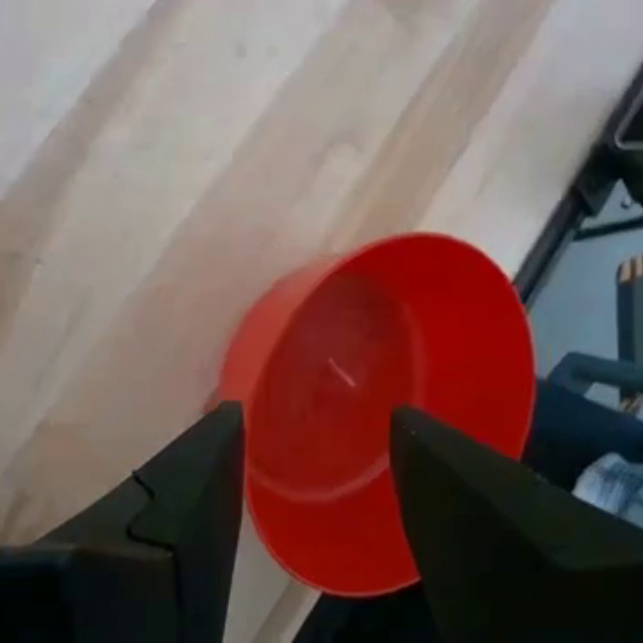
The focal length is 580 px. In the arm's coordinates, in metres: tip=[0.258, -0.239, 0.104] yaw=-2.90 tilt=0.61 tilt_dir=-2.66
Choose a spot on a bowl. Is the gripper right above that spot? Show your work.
Bowl: at (313, 429)
Going straight down, the gripper lands at: (136, 336)
Offset right in the image ≈ 0.067 m
Offset up in the image ≈ -0.045 m
Image right, in the arm's axes = (cos(yaw), sin(yaw)) = (cos(-2.90), sin(-2.90)) = (-0.971, -0.239)
Image up, in the arm's axes = (-sin(yaw), cos(yaw)) = (0.239, -0.971)
Move = offset right * image right + offset up * image up = 0.067 * (-0.971, -0.239) + (-0.045) * (0.239, -0.971) = (-0.076, 0.028) m
Goal = tip + move = (0.258, -0.239) + (-0.076, 0.028) = (0.182, -0.211) m
Length of the move = sqrt((-0.076)^2 + 0.028^2) = 0.081 m
Lined up (within 0.02 m)? 0.081 >= 0.02, so no
